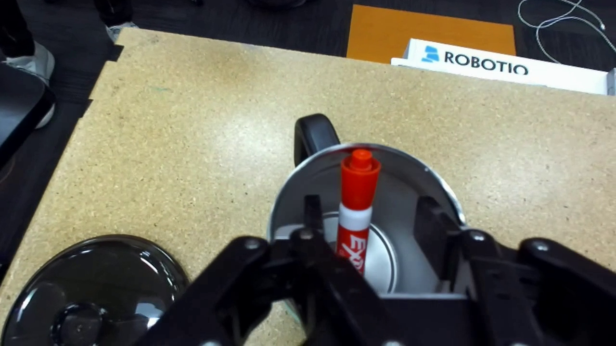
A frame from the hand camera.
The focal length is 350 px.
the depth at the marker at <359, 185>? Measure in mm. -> 165
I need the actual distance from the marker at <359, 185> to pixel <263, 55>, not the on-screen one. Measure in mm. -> 205
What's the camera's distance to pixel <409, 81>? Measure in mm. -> 315
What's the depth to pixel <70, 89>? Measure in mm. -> 1228
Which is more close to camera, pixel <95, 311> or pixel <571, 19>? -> pixel <95, 311>
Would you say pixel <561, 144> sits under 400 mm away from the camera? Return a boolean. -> true
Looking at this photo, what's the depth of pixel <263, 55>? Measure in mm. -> 322
